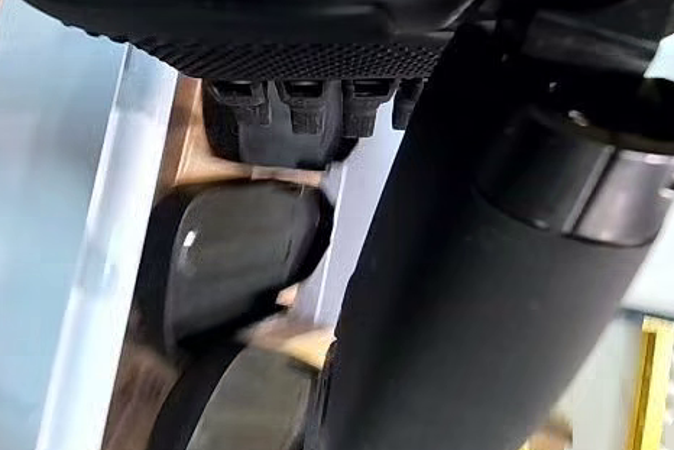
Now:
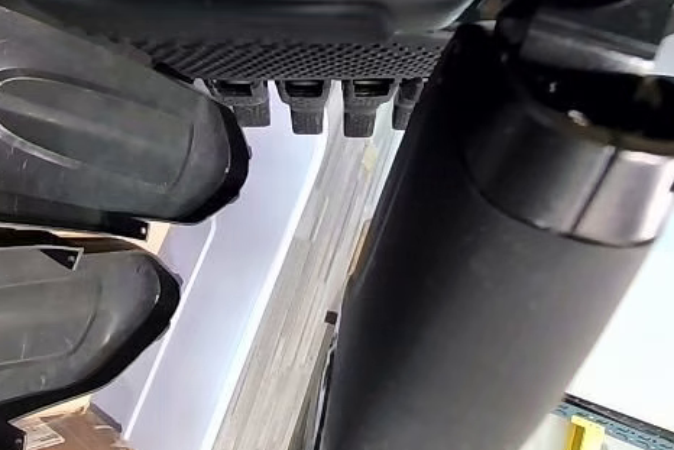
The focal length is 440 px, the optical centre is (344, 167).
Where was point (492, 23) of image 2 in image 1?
on the gripper
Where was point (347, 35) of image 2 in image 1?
on the gripper
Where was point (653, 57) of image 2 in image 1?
on the gripper
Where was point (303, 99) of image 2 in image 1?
on the gripper
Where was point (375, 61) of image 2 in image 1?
on the gripper
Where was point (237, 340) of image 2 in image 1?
hidden
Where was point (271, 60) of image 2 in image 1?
on the gripper
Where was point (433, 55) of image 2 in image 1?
on the gripper
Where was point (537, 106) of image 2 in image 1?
on the gripper
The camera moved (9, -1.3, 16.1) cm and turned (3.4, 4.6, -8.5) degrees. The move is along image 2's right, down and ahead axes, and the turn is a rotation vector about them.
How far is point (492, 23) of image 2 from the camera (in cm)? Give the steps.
Match in image 1: it moves with the camera, so can't triangulate
Depth by eye ≈ 6.0 cm
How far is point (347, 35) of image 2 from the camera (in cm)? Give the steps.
Match in image 1: it moves with the camera, so can't triangulate
Depth by eye ≈ 6.2 cm
